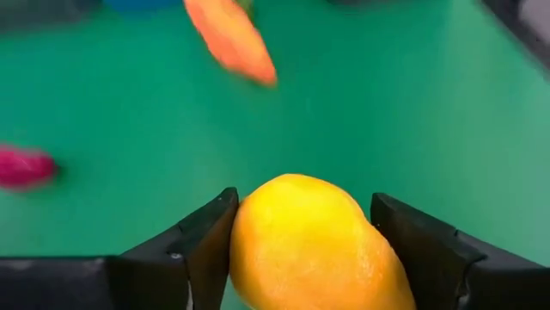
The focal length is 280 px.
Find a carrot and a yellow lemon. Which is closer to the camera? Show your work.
Carrot: pixel (230, 39), depth ≈ 19.9 cm
Yellow lemon: pixel (314, 245), depth ≈ 7.8 cm
Compare the depths: 7.8 < 19.9
Closer: yellow lemon
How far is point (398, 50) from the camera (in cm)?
21.1
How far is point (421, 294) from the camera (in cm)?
7.4
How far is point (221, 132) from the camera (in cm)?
18.4
